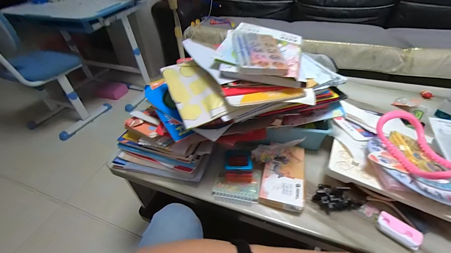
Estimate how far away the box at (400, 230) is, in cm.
40.7
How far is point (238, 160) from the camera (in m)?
0.486
